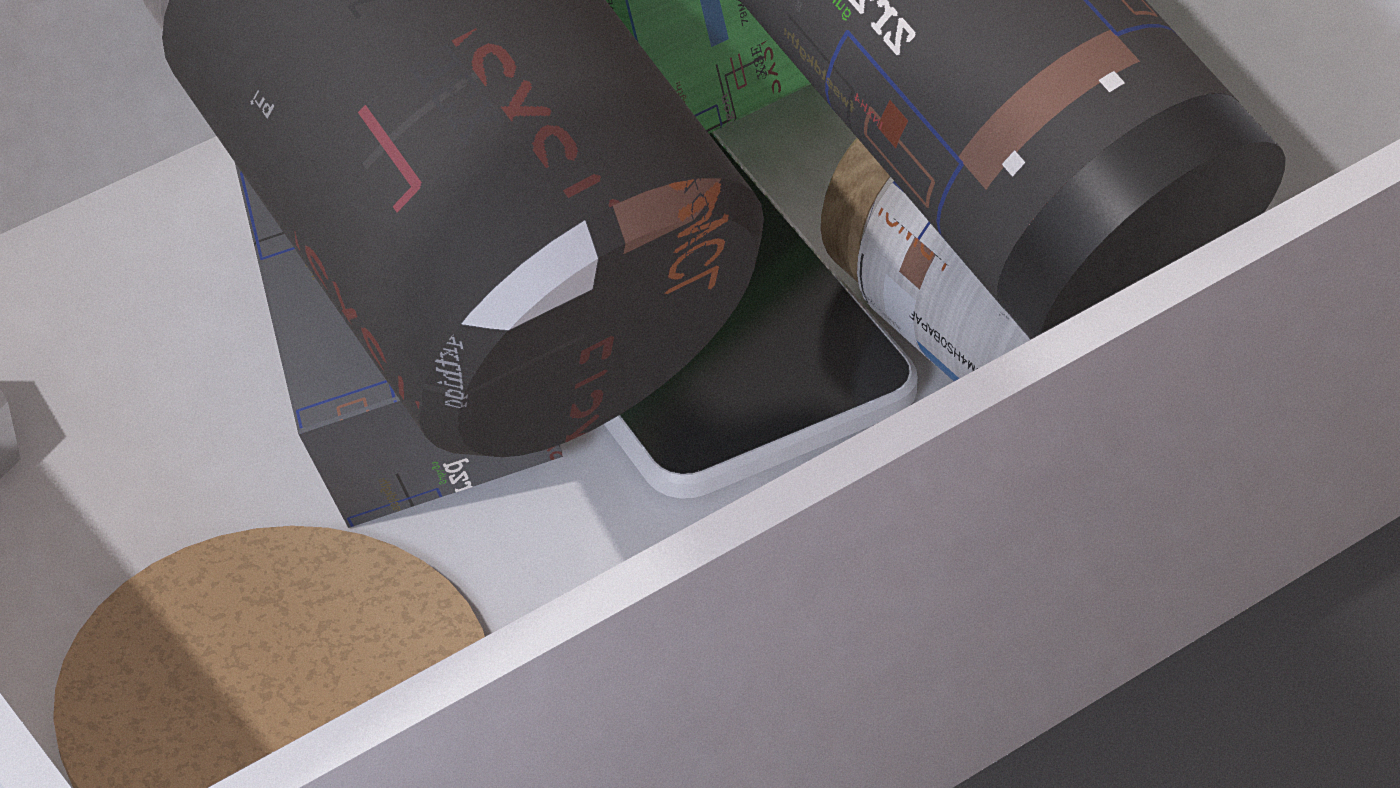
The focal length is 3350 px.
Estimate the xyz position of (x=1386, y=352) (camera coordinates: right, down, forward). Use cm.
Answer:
(15.5, -0.9, 75.5)

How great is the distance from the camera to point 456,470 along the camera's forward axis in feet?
2.618

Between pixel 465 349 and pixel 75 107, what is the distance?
0.725 ft

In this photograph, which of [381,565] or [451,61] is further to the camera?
[381,565]

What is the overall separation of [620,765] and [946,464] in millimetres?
89

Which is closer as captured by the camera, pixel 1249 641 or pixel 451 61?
pixel 451 61

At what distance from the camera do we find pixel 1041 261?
28.19 inches

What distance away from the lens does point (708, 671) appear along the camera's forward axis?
0.662 meters

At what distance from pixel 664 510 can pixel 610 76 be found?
13.7 cm

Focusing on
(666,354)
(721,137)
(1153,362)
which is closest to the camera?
(1153,362)

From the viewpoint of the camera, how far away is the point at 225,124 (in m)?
0.738

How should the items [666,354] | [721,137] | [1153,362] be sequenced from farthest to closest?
1. [721,137]
2. [666,354]
3. [1153,362]

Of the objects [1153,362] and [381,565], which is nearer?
[1153,362]

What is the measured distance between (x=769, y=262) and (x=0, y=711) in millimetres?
297

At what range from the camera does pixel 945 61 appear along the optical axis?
0.726m

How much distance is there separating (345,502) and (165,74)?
0.496 ft

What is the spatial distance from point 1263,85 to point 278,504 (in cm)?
27.5

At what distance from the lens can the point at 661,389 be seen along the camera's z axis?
82.6 centimetres

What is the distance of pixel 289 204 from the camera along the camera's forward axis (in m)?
0.725

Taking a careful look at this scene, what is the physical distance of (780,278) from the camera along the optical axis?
0.853m

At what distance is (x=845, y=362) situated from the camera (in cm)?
83.2

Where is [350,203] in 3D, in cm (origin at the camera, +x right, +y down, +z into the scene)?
(-7.4, -4.0, 70.7)

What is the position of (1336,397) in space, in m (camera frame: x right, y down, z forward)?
(0.143, 0.001, 0.753)
